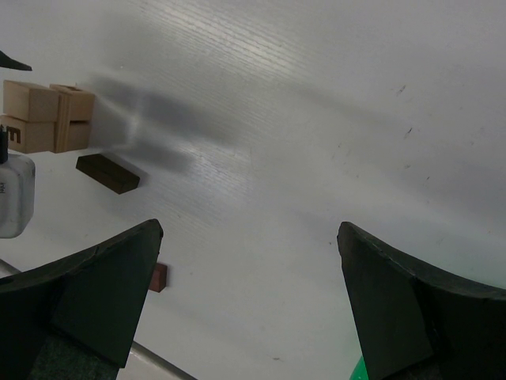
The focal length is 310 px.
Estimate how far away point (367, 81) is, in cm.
26.3
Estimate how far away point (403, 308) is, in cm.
8.0
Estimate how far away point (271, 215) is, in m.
0.31
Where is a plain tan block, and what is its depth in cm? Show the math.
Pixel: (28, 102)
Endpoints: (28, 121), (32, 83)
Apparent size = √((32 - 28)² + (121 - 83)²) = 38 px
Actual size ≈ 3.5 cm
Distance = focal length × actual size / apparent size = 310 × 3.5 / 38 = 28.6 cm
